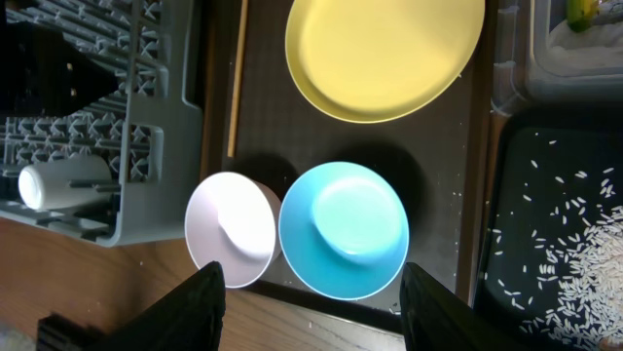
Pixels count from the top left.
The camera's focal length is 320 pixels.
**What distance is there between the surface at 40,64 and the surface at 522,299?
a) 0.845 m b) 0.411 m c) 0.097 m d) 0.200 m**
b) 0.411 m

**What depth does the camera see the surface at 528,86 at?
a) 0.117 m b) 0.254 m**
b) 0.254 m

**Compare the depth of the surface at 527,223 and the surface at 358,95; which is closer to the camera?
a) the surface at 358,95 b) the surface at 527,223**
b) the surface at 527,223

**The surface at 40,64 and the surface at 284,179: which of them is farther from the lens?
a) the surface at 284,179 b) the surface at 40,64**
a) the surface at 284,179

**Need depth of the surface at 522,299 from the camera.
a) 0.165 m b) 0.255 m**
b) 0.255 m

**From where this photo was taken, how far away is the surface at 458,292?
a) 0.499 m b) 0.152 m c) 0.276 m d) 0.084 m**
c) 0.276 m

